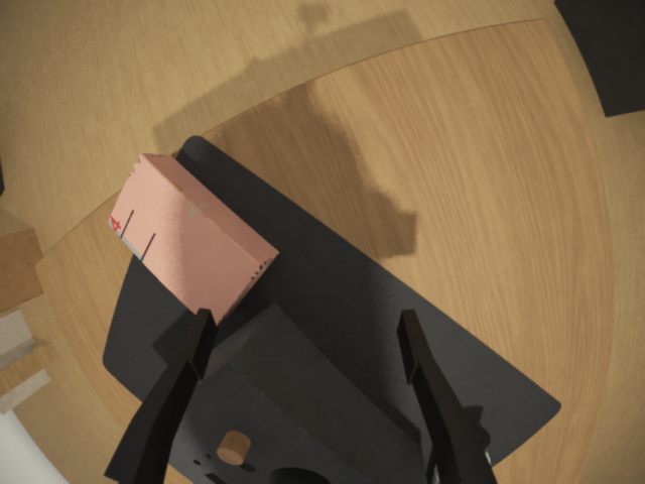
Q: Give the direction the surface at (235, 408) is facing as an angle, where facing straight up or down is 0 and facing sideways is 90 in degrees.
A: 0
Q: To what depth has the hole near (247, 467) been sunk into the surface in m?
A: 0.004
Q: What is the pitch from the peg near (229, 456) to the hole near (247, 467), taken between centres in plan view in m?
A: 0.028
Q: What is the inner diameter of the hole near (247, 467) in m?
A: 0.011
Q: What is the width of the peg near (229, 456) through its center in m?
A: 0.015
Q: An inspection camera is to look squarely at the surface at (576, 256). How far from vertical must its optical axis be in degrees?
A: 0
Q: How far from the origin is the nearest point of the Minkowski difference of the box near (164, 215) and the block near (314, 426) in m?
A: 0.013
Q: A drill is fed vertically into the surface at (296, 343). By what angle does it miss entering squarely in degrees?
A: 90
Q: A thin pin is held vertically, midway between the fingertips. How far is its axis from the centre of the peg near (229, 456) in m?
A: 0.079
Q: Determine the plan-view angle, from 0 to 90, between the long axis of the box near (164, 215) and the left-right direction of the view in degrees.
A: 40
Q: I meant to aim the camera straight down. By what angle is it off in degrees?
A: 14
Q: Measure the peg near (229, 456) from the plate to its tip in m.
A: 0.013
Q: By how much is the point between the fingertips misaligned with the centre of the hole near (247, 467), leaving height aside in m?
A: 0.105
